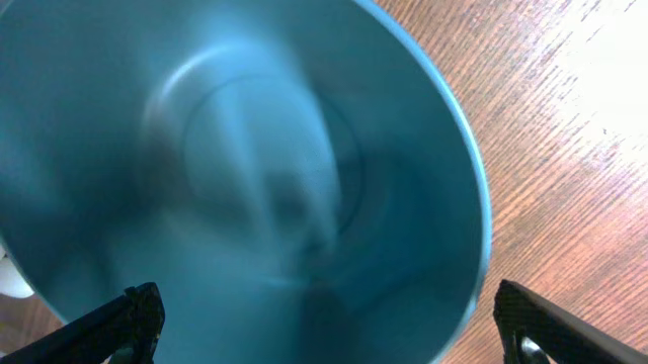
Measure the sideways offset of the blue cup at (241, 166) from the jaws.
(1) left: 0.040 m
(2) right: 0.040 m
1
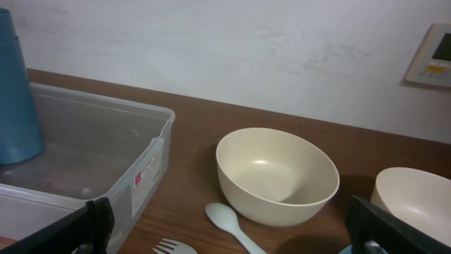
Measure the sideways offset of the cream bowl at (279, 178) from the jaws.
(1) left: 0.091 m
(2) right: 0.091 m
2
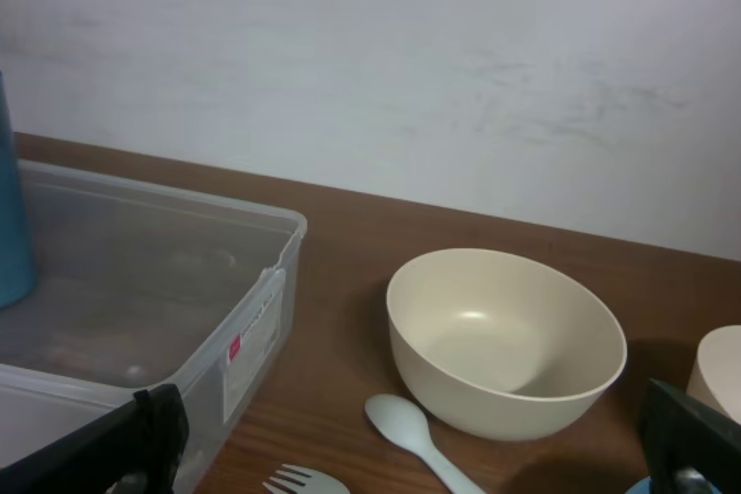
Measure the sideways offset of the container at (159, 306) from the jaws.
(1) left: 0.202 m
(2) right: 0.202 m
1
